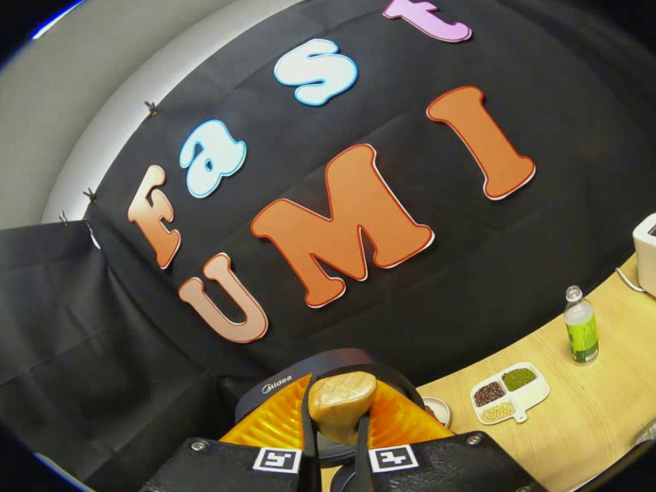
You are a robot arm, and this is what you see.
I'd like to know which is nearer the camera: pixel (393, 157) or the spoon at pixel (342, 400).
the spoon at pixel (342, 400)

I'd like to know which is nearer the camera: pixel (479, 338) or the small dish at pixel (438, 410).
the small dish at pixel (438, 410)

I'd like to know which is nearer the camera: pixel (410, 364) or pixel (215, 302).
pixel (410, 364)

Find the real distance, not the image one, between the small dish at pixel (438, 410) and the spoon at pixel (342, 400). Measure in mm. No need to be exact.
~590mm

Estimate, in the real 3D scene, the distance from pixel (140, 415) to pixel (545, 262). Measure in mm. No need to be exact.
~1284mm

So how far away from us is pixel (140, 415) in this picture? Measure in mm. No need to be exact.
~549mm

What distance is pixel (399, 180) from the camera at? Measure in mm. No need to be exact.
~582mm

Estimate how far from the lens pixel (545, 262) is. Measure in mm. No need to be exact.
~516mm

